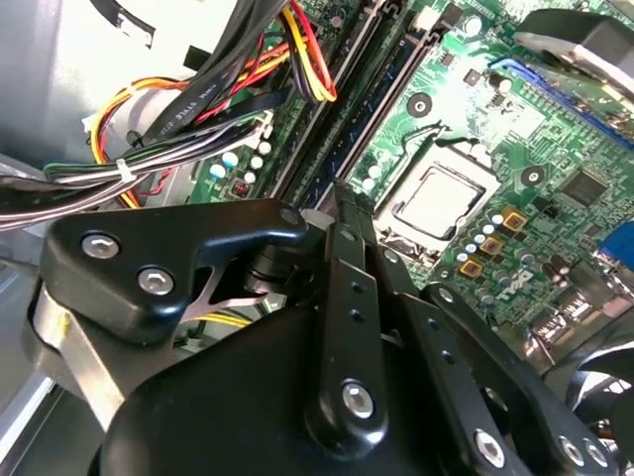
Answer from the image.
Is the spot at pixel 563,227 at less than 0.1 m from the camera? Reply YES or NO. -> NO
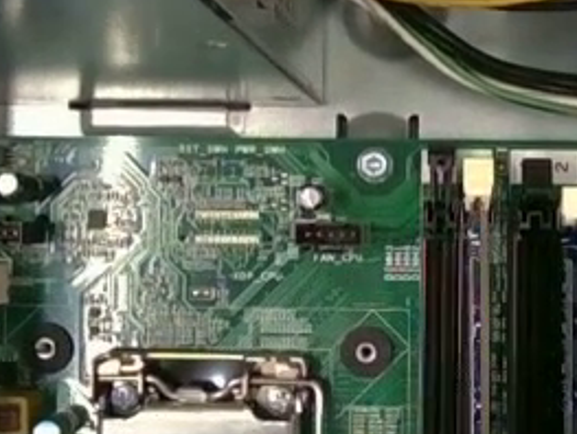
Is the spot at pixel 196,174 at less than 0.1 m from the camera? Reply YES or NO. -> NO
